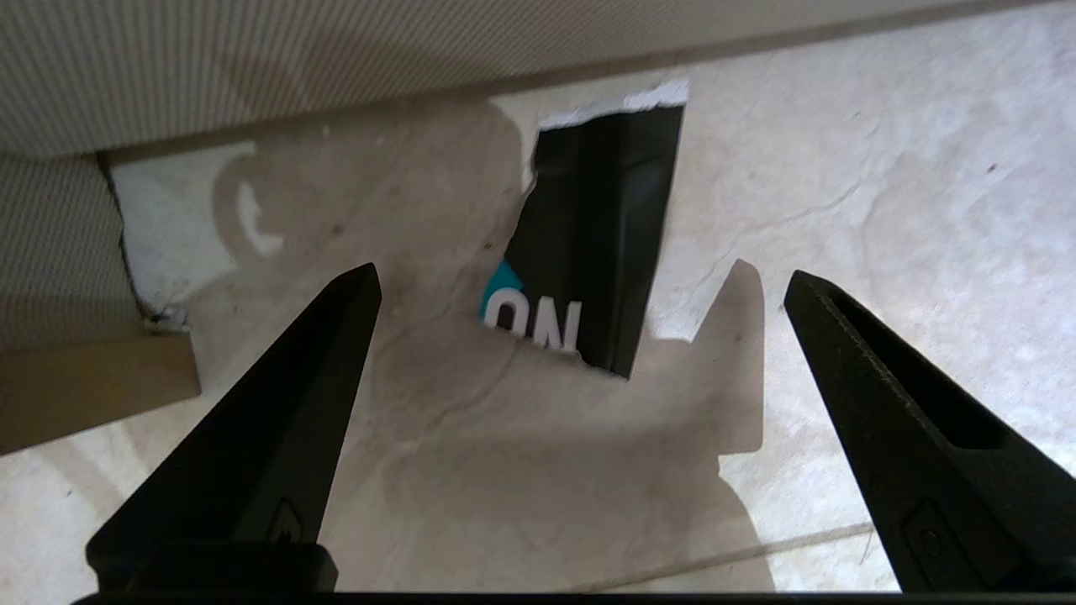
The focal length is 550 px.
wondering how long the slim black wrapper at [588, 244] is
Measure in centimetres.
About 5.3 cm
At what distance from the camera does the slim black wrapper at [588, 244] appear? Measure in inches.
About 5.0 in
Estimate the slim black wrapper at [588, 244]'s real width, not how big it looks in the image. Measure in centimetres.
About 3.3 cm
